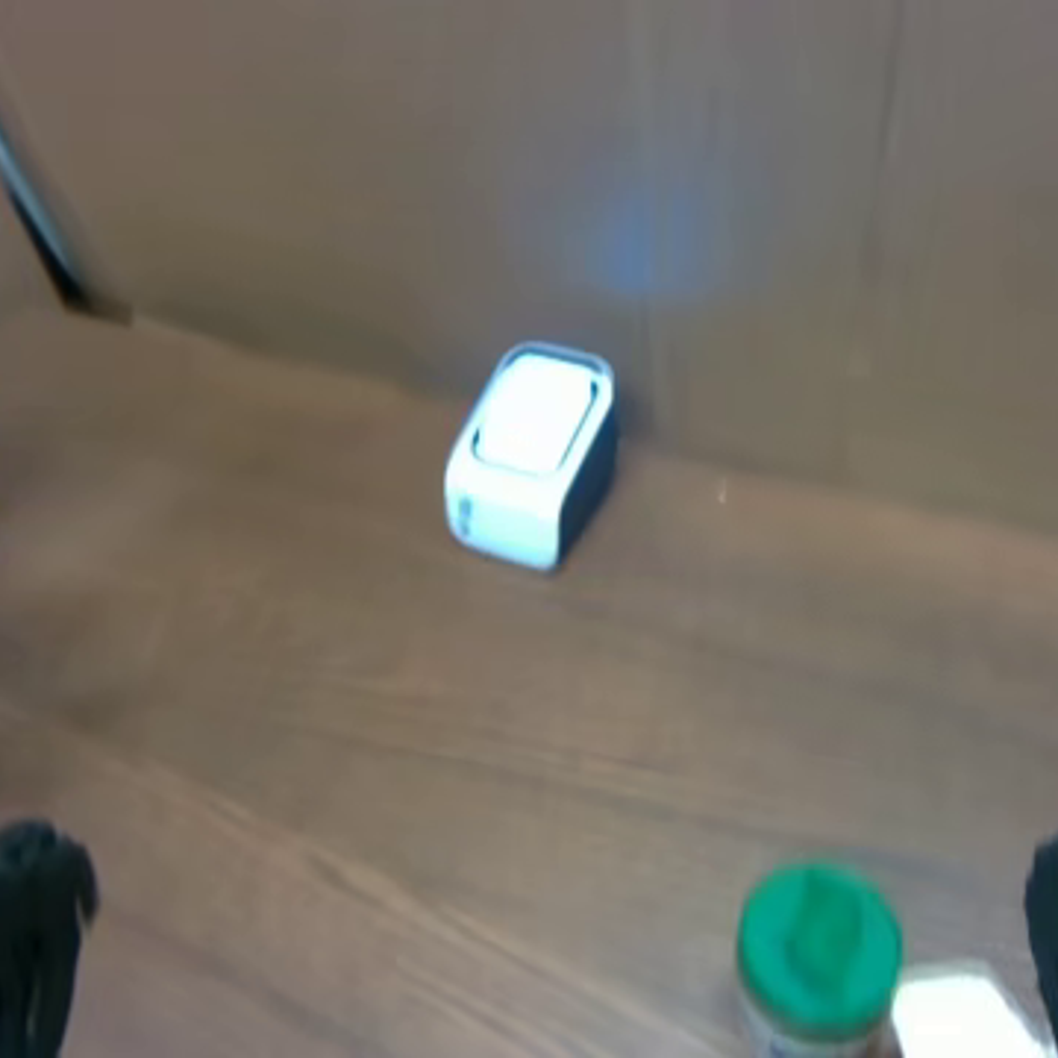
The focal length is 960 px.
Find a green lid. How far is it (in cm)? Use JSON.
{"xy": [824, 938], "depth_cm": 38.0}
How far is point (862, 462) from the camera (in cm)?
65.8
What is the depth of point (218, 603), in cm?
66.4
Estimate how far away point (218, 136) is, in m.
0.757
